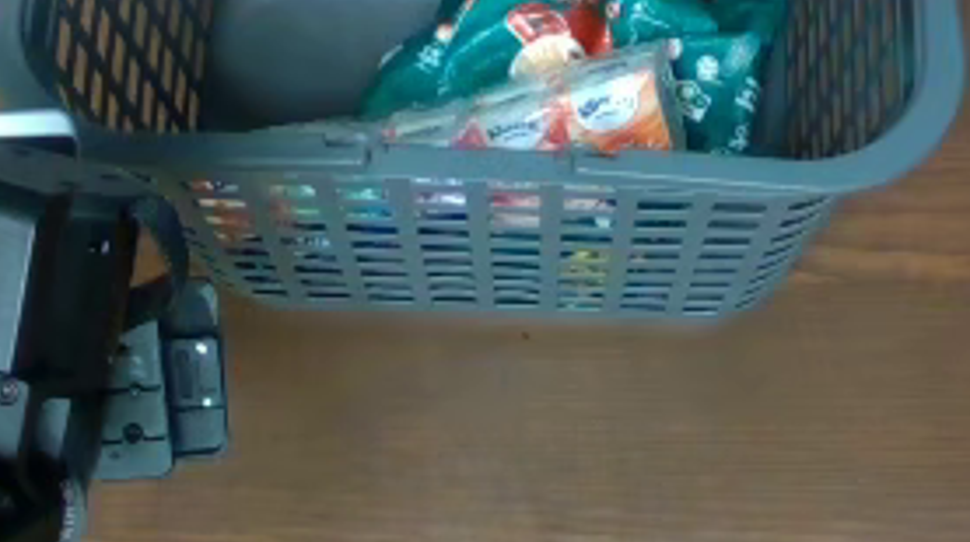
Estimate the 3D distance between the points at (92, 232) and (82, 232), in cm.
0.3
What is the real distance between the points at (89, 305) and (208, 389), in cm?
14.2
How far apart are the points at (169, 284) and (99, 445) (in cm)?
6.4
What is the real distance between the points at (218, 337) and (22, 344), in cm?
15.9
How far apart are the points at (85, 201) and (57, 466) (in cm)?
7.8
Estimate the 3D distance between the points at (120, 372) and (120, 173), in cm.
10.9
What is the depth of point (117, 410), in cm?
56.5
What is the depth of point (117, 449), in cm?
56.9
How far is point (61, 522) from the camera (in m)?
0.437
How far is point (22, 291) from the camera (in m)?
0.421
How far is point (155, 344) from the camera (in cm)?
56.0
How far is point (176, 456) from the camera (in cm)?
59.5
